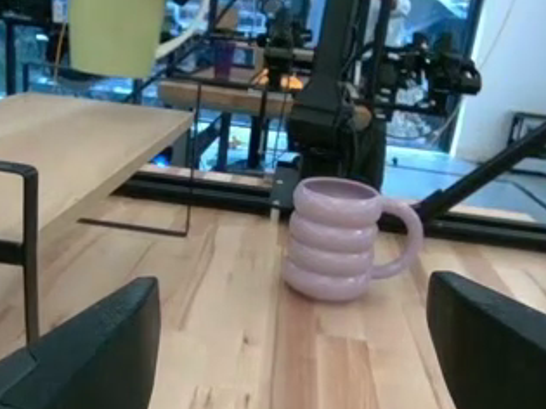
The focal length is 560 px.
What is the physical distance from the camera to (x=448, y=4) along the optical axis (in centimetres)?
413.6

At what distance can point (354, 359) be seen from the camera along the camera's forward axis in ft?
1.518

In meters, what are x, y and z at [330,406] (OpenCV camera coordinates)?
(0.040, 0.143, 0.401)

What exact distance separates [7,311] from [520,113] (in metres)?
4.407

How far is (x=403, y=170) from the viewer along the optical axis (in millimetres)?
3624

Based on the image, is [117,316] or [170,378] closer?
[117,316]

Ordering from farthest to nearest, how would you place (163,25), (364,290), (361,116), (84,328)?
(361,116)
(364,290)
(163,25)
(84,328)

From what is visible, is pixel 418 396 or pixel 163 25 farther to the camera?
pixel 163 25

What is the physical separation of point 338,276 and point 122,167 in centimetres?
25.0

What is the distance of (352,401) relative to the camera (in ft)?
1.343

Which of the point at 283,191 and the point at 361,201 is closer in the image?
the point at 361,201

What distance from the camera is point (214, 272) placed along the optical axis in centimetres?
58.2

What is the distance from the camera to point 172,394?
0.388 metres

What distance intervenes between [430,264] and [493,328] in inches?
24.73

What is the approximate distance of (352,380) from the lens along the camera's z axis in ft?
1.429

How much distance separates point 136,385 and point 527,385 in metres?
0.057

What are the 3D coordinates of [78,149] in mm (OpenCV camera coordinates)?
(-143, -40, 405)

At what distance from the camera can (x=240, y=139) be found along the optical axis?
302.6cm

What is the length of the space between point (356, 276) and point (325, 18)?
348 millimetres

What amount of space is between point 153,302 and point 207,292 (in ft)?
1.473

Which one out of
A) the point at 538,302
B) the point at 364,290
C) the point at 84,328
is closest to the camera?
the point at 84,328

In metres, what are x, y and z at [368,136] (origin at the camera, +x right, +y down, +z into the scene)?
(0.124, -0.090, 0.747)

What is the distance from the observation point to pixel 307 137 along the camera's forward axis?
0.734m
